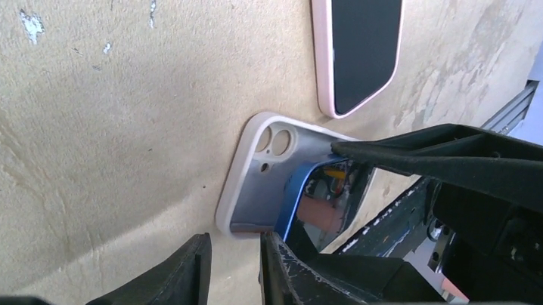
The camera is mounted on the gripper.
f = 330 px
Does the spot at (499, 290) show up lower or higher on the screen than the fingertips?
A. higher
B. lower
B
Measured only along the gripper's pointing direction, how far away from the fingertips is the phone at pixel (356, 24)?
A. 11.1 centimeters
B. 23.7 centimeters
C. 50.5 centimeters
A
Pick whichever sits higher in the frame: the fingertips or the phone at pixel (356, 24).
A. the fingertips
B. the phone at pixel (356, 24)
B
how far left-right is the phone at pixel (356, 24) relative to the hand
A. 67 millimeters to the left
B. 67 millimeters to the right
B
